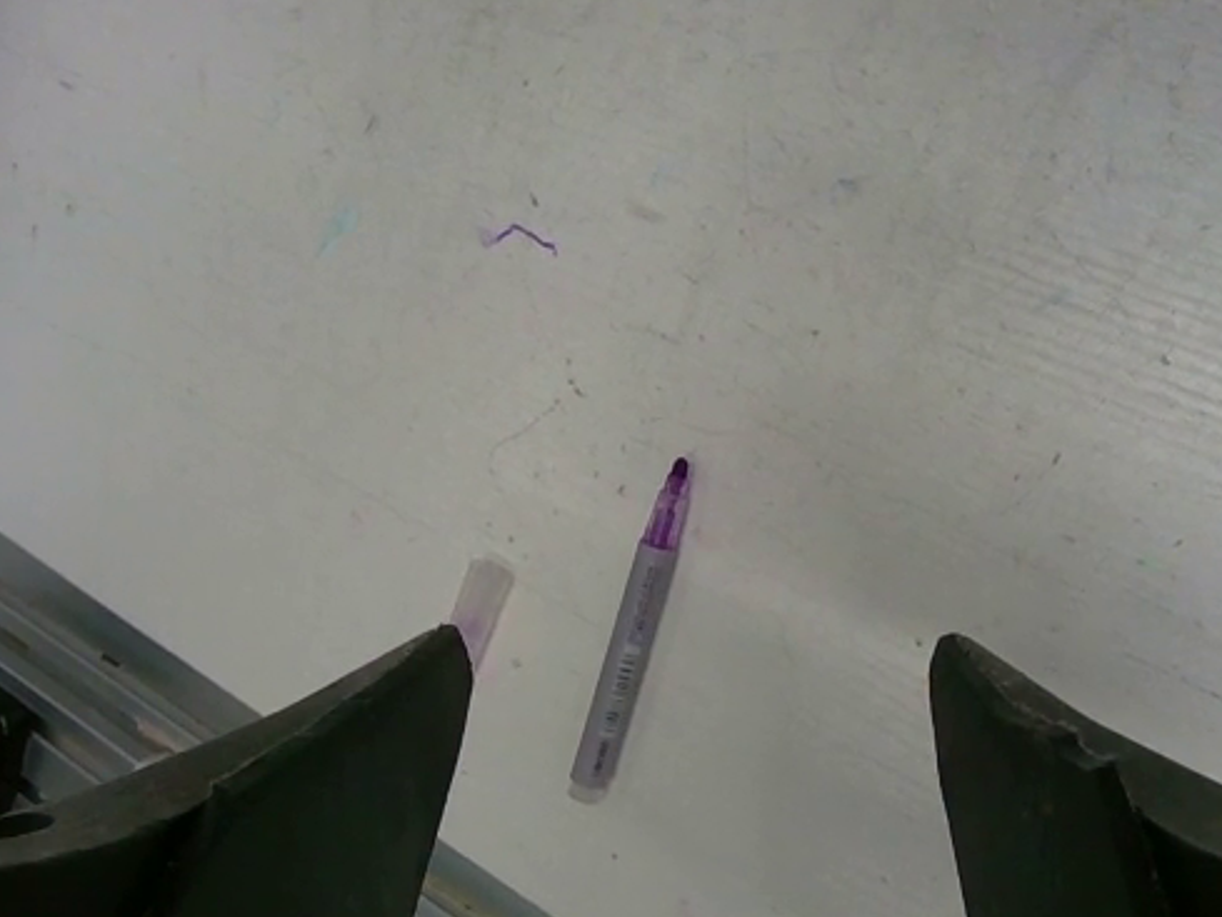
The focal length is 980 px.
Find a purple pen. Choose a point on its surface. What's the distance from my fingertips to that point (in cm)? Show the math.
Where the fingertips would meet: pixel (696, 655), depth ≈ 14.9 cm
Purple pen: pixel (633, 645), depth ≈ 28.0 cm
Forward = object depth - fingertip depth = 28.0 - 14.9 = 13.1 cm
Right of the fingertips ≈ -2.3 cm
Down from the fingertips ≈ 1.2 cm
Straight-line distance = sqrt(forward^2 + right^2 + down^2) = sqrt(13.1^2 + (-2.3)^2 + 1.2^2) = 13.4 cm
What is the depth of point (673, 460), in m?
0.280
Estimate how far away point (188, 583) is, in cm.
35.5
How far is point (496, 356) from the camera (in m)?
0.299
